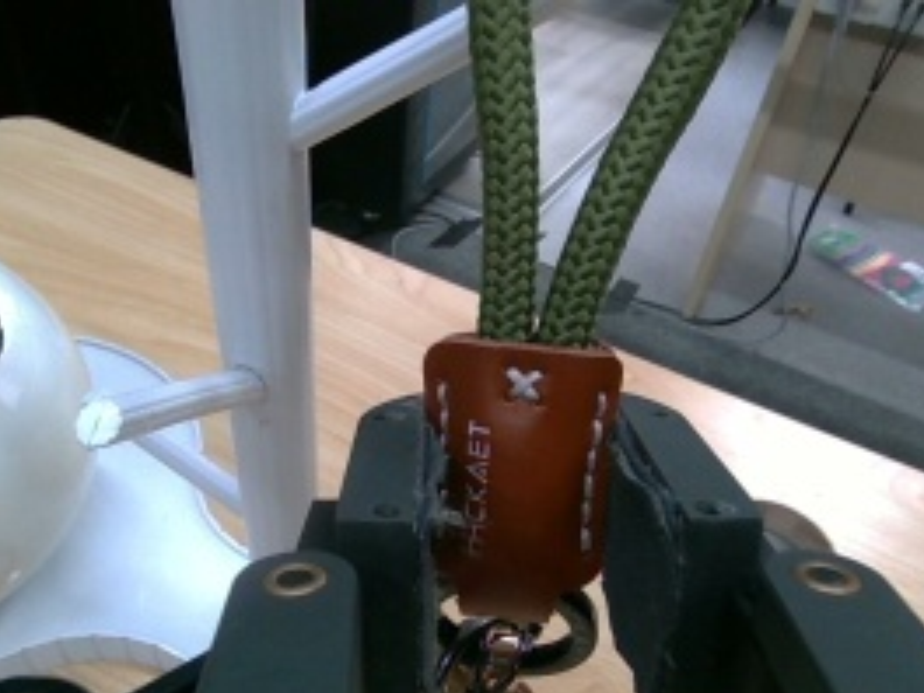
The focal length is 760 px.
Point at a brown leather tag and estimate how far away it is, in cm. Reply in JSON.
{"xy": [519, 397], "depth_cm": 9.1}
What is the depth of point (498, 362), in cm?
9.1
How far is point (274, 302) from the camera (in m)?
0.15
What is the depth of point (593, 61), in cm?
249.3
